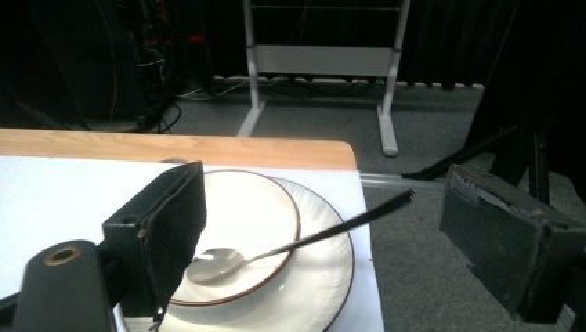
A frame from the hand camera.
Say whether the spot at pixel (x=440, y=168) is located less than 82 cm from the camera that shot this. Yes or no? No
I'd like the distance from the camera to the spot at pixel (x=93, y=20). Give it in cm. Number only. 122.1
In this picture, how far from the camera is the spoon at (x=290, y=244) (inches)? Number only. 7.4
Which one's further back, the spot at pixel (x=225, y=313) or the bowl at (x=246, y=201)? bowl at (x=246, y=201)
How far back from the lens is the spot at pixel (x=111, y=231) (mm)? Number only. 61
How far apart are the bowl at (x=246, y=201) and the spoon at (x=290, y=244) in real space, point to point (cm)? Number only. 7.2
